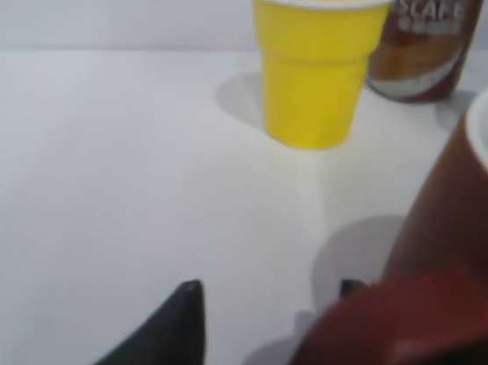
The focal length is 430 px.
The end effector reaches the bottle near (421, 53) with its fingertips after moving 8.7 centimetres right, 6.3 centimetres up and 16.0 centimetres forward.
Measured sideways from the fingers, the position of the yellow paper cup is 2.1 centimetres right.
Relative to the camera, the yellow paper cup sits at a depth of 18.5 centimetres.
